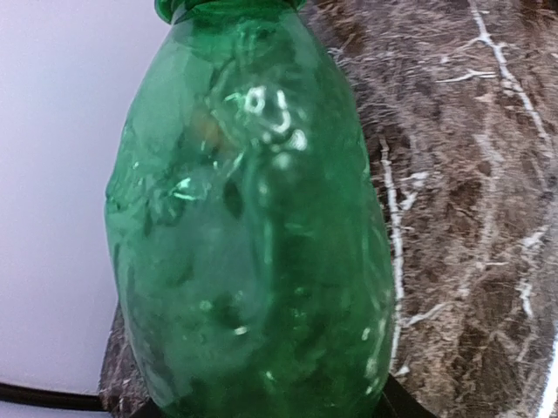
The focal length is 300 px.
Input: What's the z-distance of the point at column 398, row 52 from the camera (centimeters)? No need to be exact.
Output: 34cm.
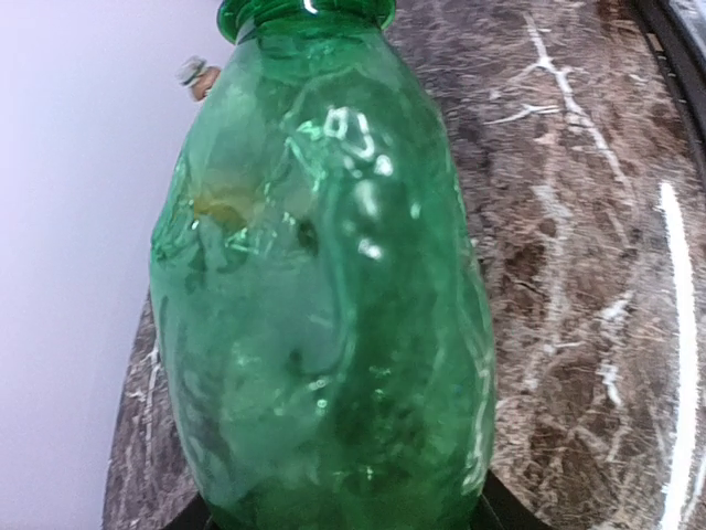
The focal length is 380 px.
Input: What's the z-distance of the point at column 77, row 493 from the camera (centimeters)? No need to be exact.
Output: 44cm.
